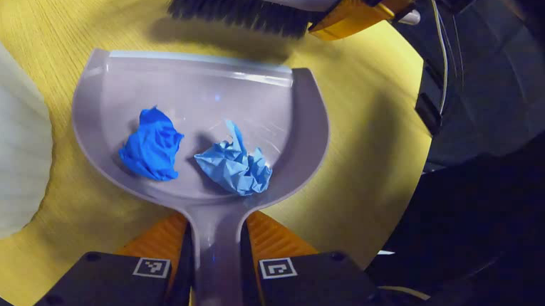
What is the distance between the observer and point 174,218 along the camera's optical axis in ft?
0.401

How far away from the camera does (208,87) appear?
178 millimetres

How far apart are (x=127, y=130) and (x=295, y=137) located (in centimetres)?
13.8

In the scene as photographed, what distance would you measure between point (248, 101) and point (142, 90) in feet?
0.298

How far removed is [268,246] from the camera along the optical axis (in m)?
0.104

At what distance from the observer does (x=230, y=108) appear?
183 millimetres

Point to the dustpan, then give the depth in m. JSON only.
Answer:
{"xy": [201, 112], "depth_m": 0.173}

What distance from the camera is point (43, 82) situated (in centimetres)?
13.0

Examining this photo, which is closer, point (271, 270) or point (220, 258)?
point (271, 270)

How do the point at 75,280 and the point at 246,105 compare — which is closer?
the point at 75,280

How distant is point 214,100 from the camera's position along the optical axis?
0.585ft

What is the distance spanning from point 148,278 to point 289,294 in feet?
0.166

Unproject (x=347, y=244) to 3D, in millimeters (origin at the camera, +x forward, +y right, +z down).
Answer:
(230, 90, 116)

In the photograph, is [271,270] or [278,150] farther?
[278,150]

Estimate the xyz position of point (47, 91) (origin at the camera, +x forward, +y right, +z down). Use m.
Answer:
(0.132, -0.215, -0.065)

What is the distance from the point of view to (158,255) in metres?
0.086

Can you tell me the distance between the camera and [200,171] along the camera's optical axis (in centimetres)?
16.4
